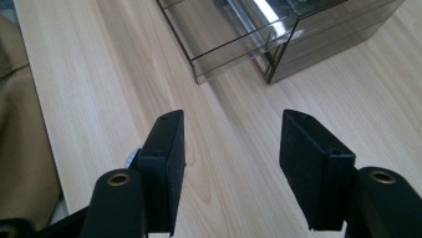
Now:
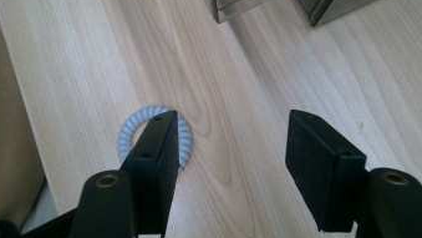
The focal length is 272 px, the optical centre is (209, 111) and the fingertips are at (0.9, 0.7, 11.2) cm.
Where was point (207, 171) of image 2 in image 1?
[192, 191]
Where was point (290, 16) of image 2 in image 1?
[252, 76]
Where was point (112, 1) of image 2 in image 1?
[121, 66]
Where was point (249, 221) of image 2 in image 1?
[225, 230]
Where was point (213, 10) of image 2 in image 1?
[194, 77]
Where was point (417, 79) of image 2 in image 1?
[344, 120]
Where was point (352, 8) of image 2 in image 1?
[296, 70]
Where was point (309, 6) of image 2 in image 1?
[264, 70]
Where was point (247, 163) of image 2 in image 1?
[222, 185]
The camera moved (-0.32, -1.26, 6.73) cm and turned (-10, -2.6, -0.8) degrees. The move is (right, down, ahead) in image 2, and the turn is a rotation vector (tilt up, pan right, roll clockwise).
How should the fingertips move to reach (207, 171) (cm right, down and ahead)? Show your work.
Same point in image 1: (192, 191)
Lens distortion: small
With the camera's turn undone = (192, 191) rotated by (10, 2.6, 0.8) degrees = (204, 141)
Parallax in y = 141 − 171 = -30 px
Pixels from centre = 141 − 111 = 30 px
Depth = (focal length × move down − pixels from centre × move ahead) ÷ parallax = (272 × (-1.26) − 30 × 6.73) ÷ (-30) = (-342.72 − 201.9) ÷ (-30) = -544.62 ÷ (-30) = 18.2 cm
Right of the camera = (x − centre x) × depth ÷ focal length = (207 − 209) × 18.2 ÷ 272 = -0.1 cm
Down from the camera = (y − centre y) × depth ÷ focal length = (171 − 111) × 18.2 ÷ 272 = 4.0 cm
From the fingertips = (right, down, depth) − fingertips = (-0.1, 4.0, 18.2) − (0.9, 0.7, 11.2) = (-1.0, 3.3, 7.0) cm
Between the fingers? no
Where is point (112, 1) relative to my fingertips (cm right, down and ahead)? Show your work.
Same point in image 1: (121, 66)
Lens distortion: small
With the camera's turn undone = (121, 66) rotated by (10, 2.6, 0.8) degrees = (132, 15)
Parallax in x = 132 − 112 = 20 px
Pixels from centre = 132 − 209 = -77 px
Depth = (focal length × move right − pixels from centre × move ahead) ÷ parallax = (272 × (-0.32) − (-77) × 6.73) ÷ 20 = (-87.04 − (-518.21)) ÷ 20 = 431.17 ÷ 20 = 21.6 cm
Right of the camera = (x − centre x) × depth ÷ focal length = (112 − 209) × 21.6 ÷ 272 = -7.7 cm
Down from the camera = (y − centre y) × depth ÷ focal length = (1 − 111) × 21.6 ÷ 272 = -8.7 cm
From the fingertips = (right, down, depth) − fingertips = (-7.7, -8.7, 21.6) − (0.9, 0.7, 11.2) = (-8.6, -9.4, 10.4) cm
Between the fingers? no
